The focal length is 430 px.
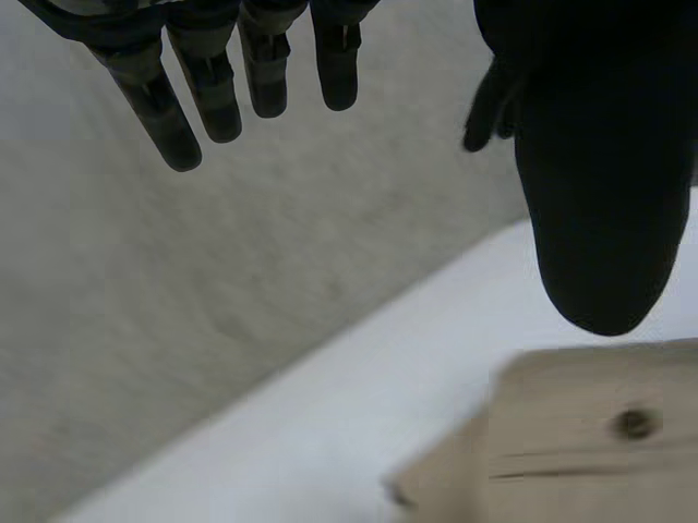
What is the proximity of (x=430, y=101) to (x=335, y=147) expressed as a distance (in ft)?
0.803

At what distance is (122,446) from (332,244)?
0.417 m

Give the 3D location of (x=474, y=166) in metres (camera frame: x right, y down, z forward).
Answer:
(0.262, -0.208, 0.895)

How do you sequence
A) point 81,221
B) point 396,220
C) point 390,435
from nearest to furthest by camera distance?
1. point 390,435
2. point 81,221
3. point 396,220

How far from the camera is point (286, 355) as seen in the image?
2.204ft

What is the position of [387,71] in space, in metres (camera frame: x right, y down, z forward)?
(0.071, -0.364, 0.799)

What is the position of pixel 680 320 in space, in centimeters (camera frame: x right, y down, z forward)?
(37.5, 6.3, 48.1)

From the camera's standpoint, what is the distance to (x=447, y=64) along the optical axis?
87.1 centimetres

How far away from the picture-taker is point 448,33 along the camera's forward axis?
875mm

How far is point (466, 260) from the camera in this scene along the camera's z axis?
829 mm

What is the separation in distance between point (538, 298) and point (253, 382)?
0.442 meters

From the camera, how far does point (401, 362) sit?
56.5 cm

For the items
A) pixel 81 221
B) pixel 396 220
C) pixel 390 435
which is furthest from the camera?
pixel 396 220

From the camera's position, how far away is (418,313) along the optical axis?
2.262 feet

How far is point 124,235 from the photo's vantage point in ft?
1.884

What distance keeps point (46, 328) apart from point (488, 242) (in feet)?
2.499

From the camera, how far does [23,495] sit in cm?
50.7

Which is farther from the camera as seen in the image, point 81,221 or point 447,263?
point 447,263

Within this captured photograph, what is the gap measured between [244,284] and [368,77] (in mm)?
437

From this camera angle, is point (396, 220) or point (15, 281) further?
point (396, 220)

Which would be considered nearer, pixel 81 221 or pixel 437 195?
pixel 81 221

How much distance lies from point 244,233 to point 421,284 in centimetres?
33.7

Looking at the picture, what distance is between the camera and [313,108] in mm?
721
